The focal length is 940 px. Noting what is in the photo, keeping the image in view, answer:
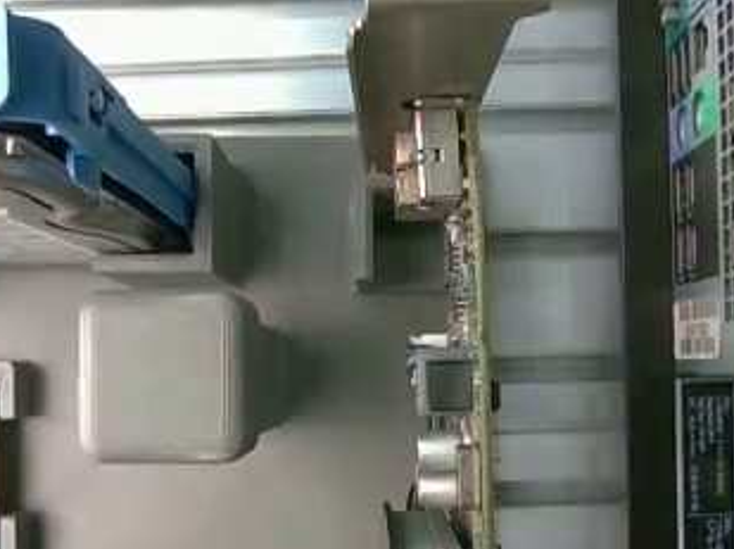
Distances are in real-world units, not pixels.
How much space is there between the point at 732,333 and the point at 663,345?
45 mm

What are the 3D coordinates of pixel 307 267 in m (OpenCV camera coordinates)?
(-0.019, -0.002, 0.297)

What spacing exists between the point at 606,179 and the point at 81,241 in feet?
0.529

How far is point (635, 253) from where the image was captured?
0.927 ft

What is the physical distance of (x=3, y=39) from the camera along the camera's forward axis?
14.0 centimetres

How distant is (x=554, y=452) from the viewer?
29.3 centimetres

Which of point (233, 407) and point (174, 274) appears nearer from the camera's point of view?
point (233, 407)

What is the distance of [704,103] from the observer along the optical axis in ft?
0.842

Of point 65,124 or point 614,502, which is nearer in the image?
point 65,124

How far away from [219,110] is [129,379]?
0.555ft

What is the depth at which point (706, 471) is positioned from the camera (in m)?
0.274

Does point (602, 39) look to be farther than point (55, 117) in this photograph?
Yes

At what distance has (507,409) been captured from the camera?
295 millimetres

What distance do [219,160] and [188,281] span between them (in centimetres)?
3.7

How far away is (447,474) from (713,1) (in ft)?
0.531

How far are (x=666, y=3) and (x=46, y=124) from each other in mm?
195

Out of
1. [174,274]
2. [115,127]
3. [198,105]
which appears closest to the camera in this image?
[115,127]

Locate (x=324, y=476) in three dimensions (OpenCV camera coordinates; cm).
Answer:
(-1.3, 6.4, 29.0)

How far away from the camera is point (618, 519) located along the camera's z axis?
0.289 meters

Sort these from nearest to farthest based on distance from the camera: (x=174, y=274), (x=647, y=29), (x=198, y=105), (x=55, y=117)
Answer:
1. (x=55, y=117)
2. (x=174, y=274)
3. (x=647, y=29)
4. (x=198, y=105)

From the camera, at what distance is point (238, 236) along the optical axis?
0.287 meters

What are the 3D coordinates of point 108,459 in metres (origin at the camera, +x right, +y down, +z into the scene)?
(-0.043, 0.031, 0.155)

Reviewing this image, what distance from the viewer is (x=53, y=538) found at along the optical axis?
28.8 centimetres
